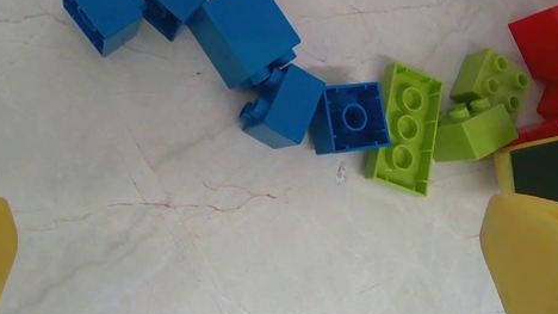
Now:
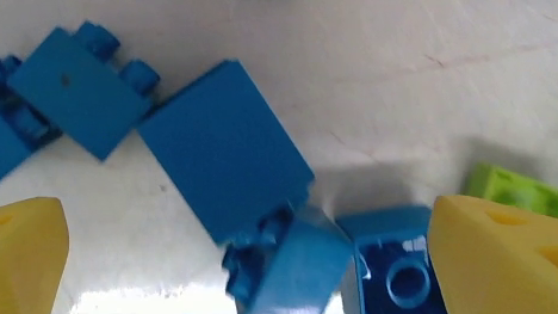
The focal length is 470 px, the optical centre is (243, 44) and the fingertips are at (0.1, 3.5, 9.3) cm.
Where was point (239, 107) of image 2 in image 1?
out of view
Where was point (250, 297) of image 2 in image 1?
[267, 110]
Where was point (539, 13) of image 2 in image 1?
out of view
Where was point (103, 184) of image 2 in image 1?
[161, 70]
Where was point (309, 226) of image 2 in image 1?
[298, 70]
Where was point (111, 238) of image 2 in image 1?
[166, 105]
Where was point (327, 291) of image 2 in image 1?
[311, 109]
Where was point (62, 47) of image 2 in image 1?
out of view
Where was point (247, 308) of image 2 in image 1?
[264, 117]
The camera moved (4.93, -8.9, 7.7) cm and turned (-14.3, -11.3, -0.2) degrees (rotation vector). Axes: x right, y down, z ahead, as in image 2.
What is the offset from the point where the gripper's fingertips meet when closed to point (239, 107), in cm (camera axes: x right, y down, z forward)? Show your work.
In image 1: out of view, so can't triangulate
Estimated depth ≈ 12.1 cm
Right of the camera = (x − centre x) × depth / focal length = (239 − 243) × 12.1 / 470 = -0.1 cm
Down from the camera = (y − centre y) × depth / focal length = (107 − 44) × 12.1 / 470 = 1.6 cm
From the fingertips = (right, down, depth) − fingertips = (-0.1, 1.6, 12.1) − (0.1, 3.5, 9.3) = (-0.2, -1.9, 2.8) cm
Would the fingertips close on that exact spot? no
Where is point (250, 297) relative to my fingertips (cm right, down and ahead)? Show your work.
In image 1: (267, 110)
Lens distortion: small
Without the rotation = (267, 110) rotated by (14.3, 11.3, 0.2) degrees = (362, -8)
Disparity in y = -8 − 297 = -305 px
Pixels from centre = -8 − 44 = -52 px
Depth = (focal length × move down − pixels from centre × move ahead) / disparity = (470 × (-8.9) − (-52) × 7.7) / (-305) = (-4183 − (-400.4)) / (-305) = -3782.6 / (-305) = 12.4 cm
Right of the camera = (x − centre x) × depth / focal length = (250 − 243) × 12.4 / 470 = 0.2 cm
Down from the camera = (y − centre y) × depth / focal length = (297 − 44) × 12.4 / 470 = 6.7 cm
From the fingertips = (right, down, depth) − fingertips = (0.2, 6.7, 12.4) − (0.1, 3.5, 9.3) = (0.1, 3.2, 3.1) cm
Would the fingertips close on that exact spot? no
